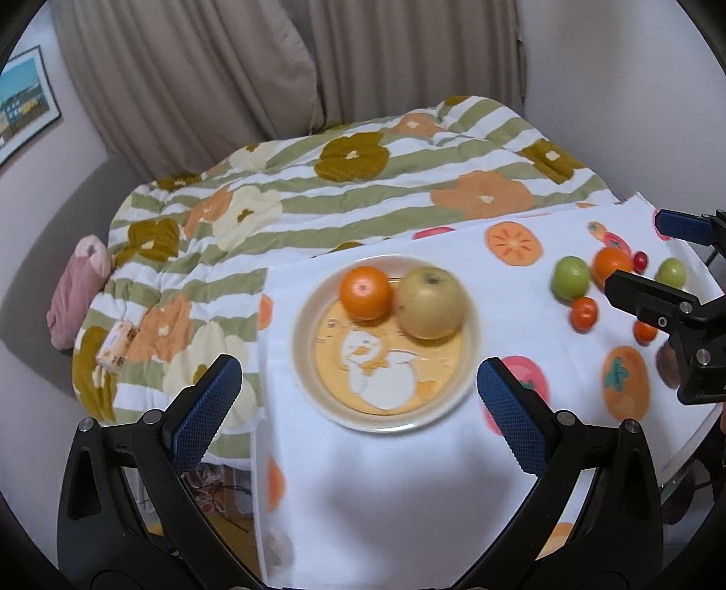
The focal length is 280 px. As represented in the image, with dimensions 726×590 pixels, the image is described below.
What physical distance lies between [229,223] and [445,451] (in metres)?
0.852

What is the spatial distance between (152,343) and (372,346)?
62.7 centimetres

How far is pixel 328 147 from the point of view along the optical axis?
941mm

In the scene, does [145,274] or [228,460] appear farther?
[145,274]

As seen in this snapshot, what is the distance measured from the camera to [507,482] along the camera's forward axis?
17.5cm

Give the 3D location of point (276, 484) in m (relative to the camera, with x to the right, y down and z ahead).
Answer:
(-0.082, 0.201, 0.210)

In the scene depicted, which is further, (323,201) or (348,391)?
(323,201)

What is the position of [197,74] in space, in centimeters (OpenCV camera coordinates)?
(-69.8, -87.9, 80.1)

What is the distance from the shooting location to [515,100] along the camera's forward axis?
1052 mm

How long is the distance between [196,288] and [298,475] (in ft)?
2.106

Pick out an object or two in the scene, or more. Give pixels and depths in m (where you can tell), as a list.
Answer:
- white fruit-print tablecloth (408,499): 0.188 m
- cream plate (313,395): 0.240 m
- yellow-green apple (431,302): 0.242 m
- pink plush (76,290)
- small box (118,347)
- striped floral quilt (295,194): 0.814 m

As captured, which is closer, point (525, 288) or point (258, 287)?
point (525, 288)

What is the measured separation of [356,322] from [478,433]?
0.581 ft

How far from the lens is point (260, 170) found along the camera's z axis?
1.016 metres

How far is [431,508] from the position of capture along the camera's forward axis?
178mm

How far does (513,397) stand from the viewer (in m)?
0.077

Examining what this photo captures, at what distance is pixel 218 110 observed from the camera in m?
0.956

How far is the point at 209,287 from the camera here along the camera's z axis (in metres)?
0.696
